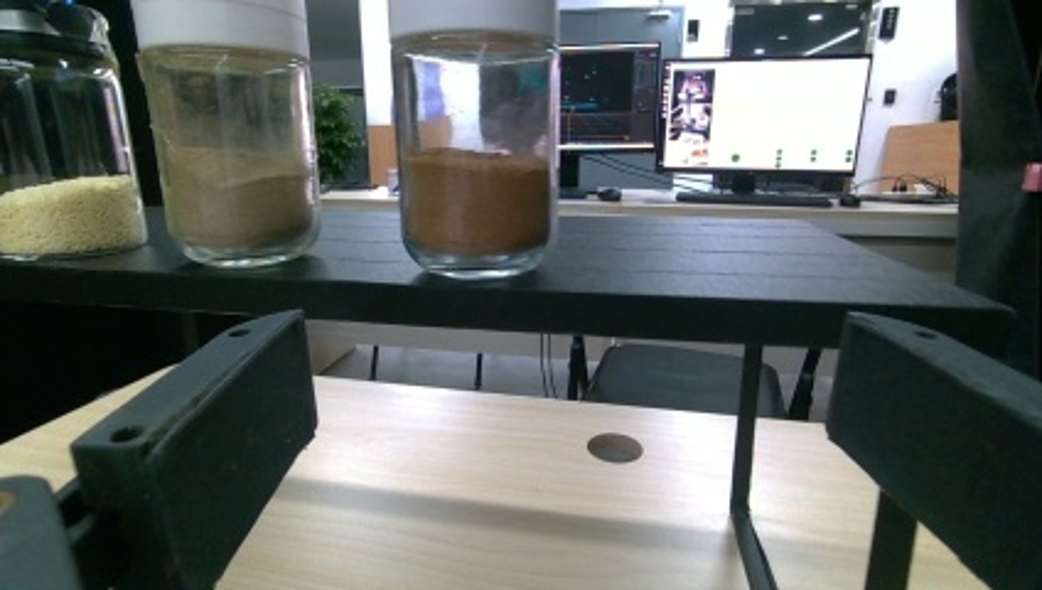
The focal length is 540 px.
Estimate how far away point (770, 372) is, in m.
1.161
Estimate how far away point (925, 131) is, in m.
3.571
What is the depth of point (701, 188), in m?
1.813
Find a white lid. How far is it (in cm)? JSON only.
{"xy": [519, 23], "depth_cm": 16.5}
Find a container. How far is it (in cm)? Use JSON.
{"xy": [70, 192], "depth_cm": 22.9}
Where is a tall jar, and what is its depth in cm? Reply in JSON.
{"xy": [473, 47], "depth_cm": 16.4}
